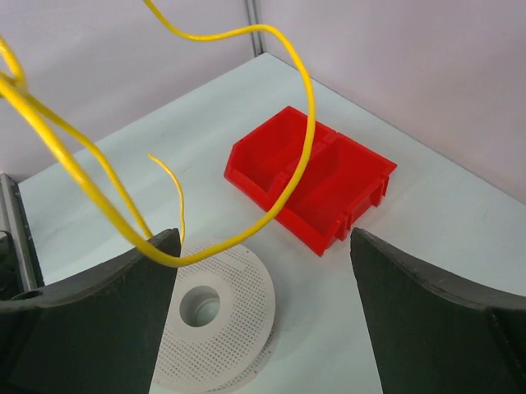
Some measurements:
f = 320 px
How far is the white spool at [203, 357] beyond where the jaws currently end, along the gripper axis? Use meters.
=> Roughly 0.012 meters.
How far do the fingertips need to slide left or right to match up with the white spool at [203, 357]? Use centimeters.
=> From here, 7.4 centimeters left.
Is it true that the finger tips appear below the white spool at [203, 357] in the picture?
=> No.
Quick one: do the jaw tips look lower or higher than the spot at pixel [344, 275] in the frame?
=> In the frame, the jaw tips appear higher than the spot at pixel [344, 275].
